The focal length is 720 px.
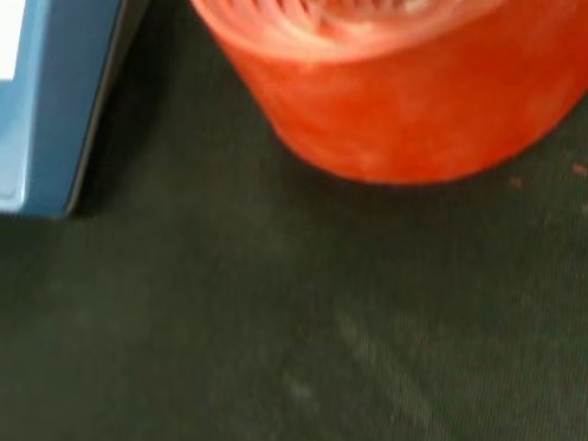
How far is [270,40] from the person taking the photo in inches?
6.15

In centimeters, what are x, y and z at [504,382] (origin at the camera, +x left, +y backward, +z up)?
(-4.2, -14.6, -3.2)

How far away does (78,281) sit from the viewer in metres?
0.195

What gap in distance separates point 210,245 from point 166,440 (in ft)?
0.162

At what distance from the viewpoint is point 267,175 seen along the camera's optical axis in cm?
19.1

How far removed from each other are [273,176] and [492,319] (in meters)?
0.068

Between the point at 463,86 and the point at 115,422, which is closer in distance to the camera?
the point at 463,86

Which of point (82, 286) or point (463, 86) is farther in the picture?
point (82, 286)

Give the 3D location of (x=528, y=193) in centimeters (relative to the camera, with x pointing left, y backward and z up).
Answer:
(-5.3, -16.4, 0.6)

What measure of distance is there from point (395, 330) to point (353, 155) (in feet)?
0.139

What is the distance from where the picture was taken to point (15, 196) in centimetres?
18.4

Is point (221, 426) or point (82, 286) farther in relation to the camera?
point (82, 286)

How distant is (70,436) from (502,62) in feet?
0.425

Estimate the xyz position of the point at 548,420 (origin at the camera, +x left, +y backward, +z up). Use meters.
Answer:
(-0.049, -0.140, -0.038)

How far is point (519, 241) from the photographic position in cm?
15.9

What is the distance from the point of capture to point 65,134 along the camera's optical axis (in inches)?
7.54

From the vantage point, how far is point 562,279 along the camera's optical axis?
0.498 feet

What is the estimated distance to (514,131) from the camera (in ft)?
0.536

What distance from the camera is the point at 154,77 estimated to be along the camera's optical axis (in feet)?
0.734

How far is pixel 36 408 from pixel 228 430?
54 millimetres

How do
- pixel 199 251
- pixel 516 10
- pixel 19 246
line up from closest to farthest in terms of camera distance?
pixel 516 10
pixel 199 251
pixel 19 246

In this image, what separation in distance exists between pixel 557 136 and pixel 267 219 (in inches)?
2.83

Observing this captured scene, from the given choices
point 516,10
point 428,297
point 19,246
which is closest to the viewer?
point 516,10
